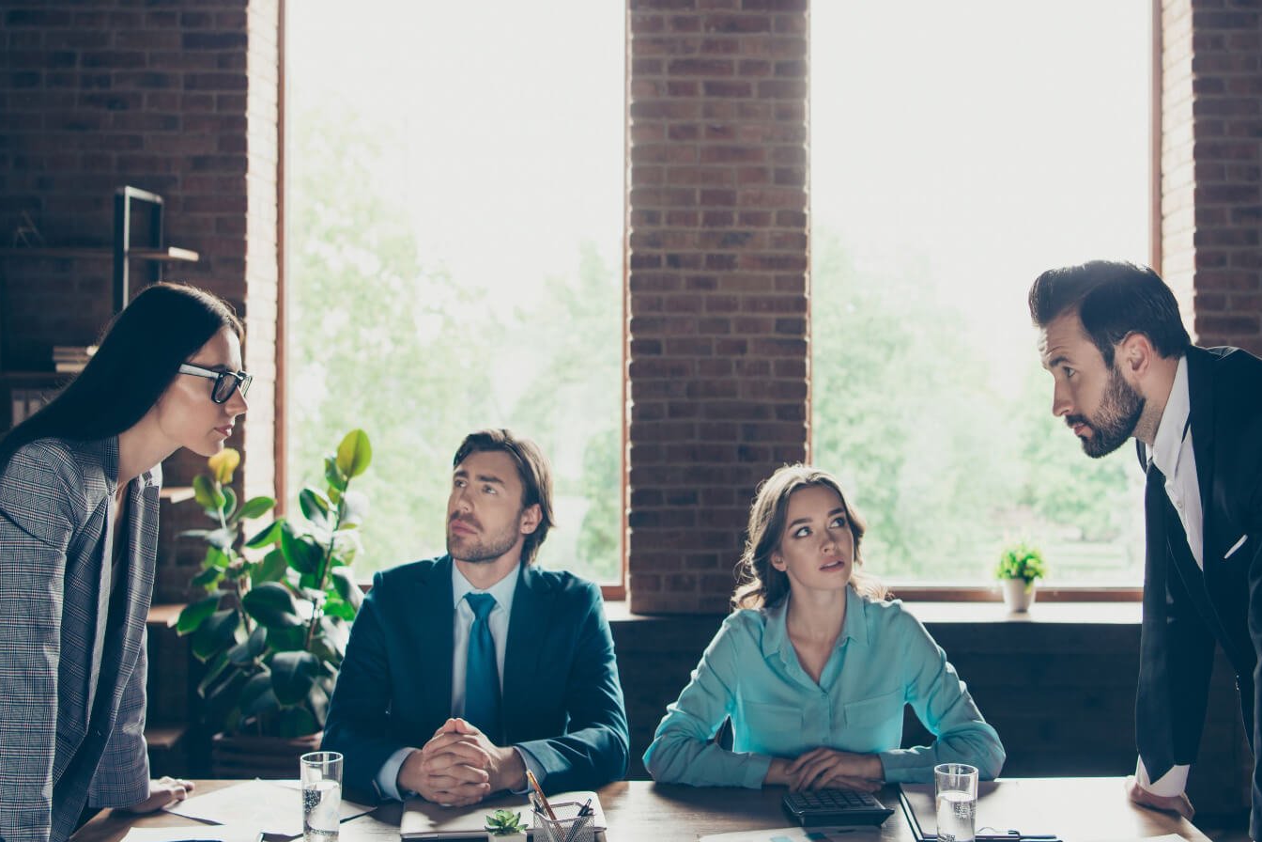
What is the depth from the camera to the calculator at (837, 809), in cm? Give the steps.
Opposite edges: (784, 810), (893, 810)
True span parallel to the image plane ≈ 17.6 cm
Span in pixels = 893 - 784 = 109 px
Focal length ≈ 1210 px
Depth = focal length · true span / span in pixels = 1210 · 17.6 / 109 = 195.4 cm
